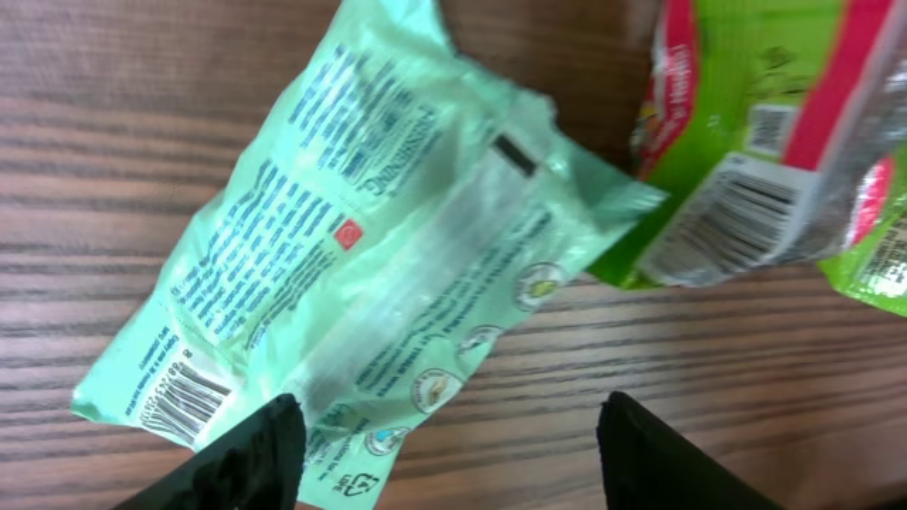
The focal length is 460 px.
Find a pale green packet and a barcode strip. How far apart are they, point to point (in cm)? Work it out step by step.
Pale green packet: at (414, 207), depth ≈ 9.9 cm
Barcode strip: at (187, 397), depth ≈ 11.5 cm
Offset in the image plane ≈ 7.5 cm
Depth offset = 11.5 - 9.9 = 1.6 cm
Distance = √(offset in the image plane² + depth offset²) = √(7.5² + 1.6²) = 7.7 cm
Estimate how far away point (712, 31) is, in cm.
10.6
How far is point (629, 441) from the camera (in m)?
0.080
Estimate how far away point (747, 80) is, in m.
0.102
